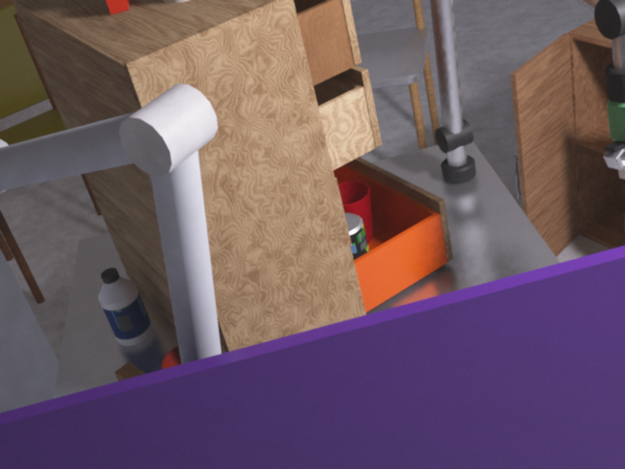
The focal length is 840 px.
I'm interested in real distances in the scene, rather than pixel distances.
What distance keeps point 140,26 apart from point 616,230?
177.3 centimetres

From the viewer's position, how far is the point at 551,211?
236.0 centimetres

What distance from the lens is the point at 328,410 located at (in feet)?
3.301

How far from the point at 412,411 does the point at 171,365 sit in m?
0.457

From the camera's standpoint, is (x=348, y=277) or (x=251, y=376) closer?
(x=251, y=376)

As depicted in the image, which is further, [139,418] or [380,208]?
[380,208]

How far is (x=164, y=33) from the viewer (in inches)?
43.27

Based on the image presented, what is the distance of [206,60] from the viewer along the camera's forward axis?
1087 mm

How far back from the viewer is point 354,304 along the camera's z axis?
1.397 metres

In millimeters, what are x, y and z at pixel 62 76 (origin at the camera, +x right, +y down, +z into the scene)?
(-403, -254, 1357)

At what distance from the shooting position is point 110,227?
1.635 metres

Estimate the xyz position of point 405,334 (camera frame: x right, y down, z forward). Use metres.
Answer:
(0.107, 0.115, 0.962)

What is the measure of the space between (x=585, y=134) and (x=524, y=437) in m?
1.469

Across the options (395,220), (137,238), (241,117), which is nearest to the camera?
(241,117)

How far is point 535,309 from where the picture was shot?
3.185 feet

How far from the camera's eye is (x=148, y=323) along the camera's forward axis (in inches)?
60.55

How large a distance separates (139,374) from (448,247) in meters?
0.580
